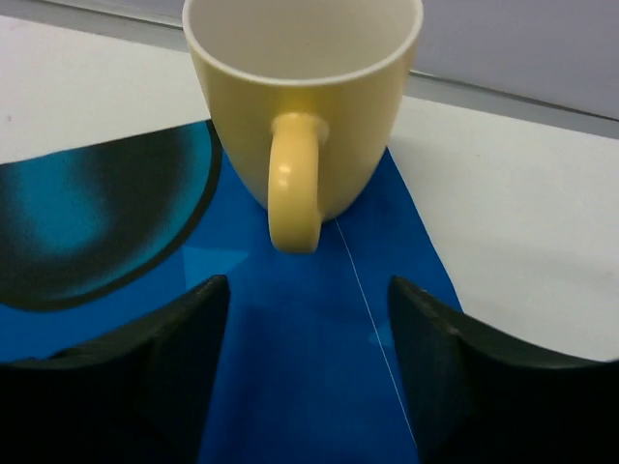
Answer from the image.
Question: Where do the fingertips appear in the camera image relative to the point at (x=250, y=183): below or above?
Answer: In the camera image, the fingertips are below the point at (x=250, y=183).

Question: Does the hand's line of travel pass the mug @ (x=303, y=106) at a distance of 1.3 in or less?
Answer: Nope

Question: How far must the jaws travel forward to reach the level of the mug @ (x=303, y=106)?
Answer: About 0.8 in, forward only.

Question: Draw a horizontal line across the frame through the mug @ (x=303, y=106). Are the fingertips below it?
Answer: Yep.

